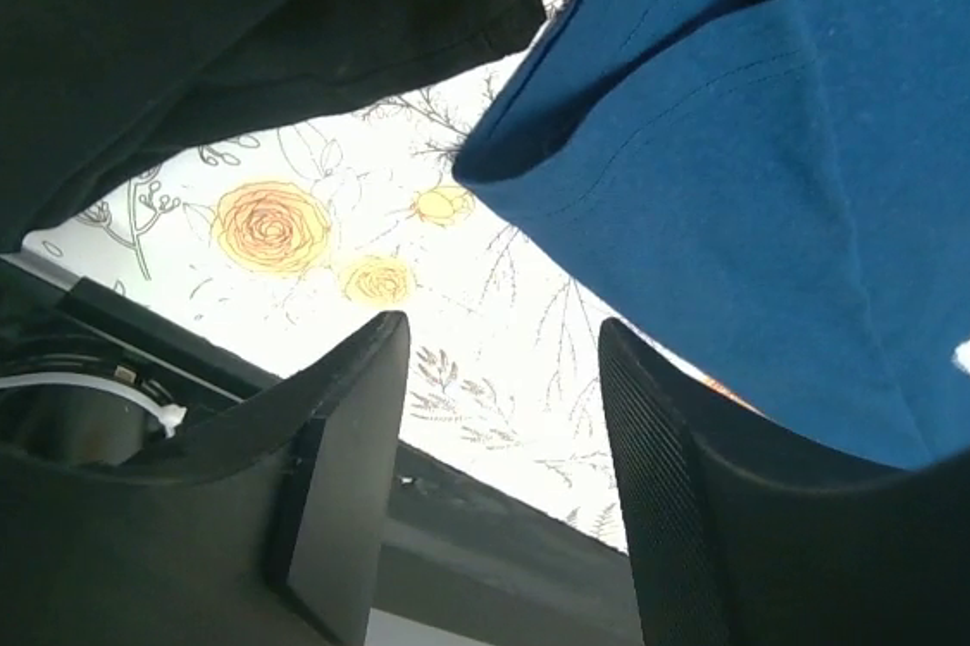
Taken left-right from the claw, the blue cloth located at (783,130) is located 0.094 meters right.
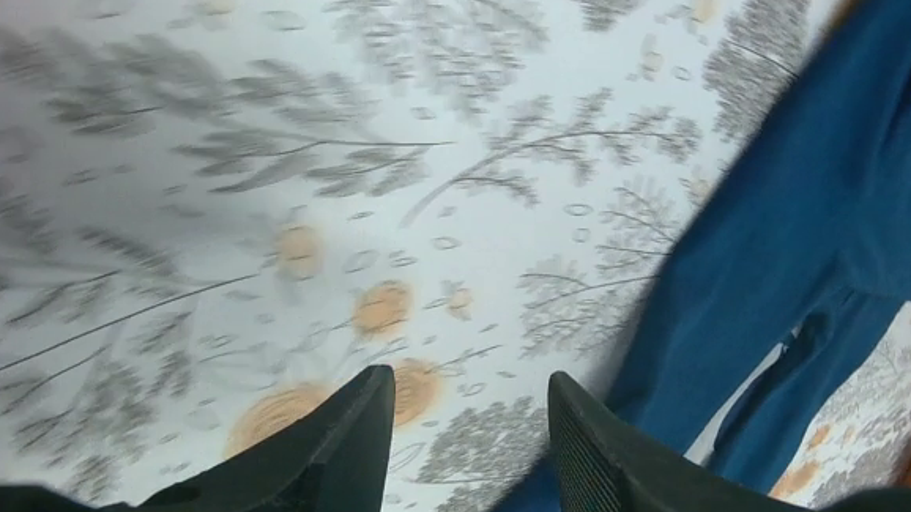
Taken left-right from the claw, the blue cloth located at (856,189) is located 0.182 meters right.
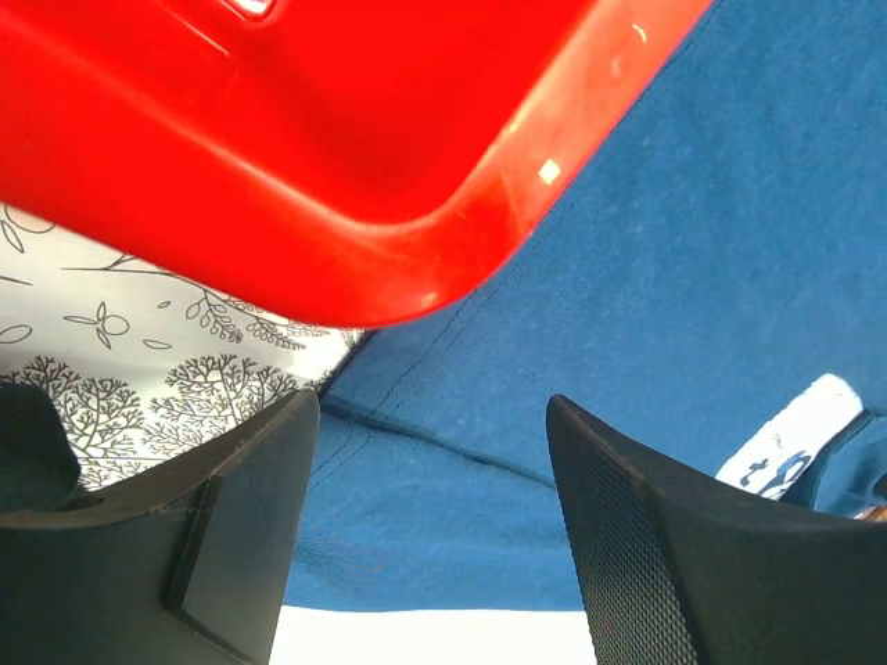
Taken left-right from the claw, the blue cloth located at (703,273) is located 0.106 meters right.
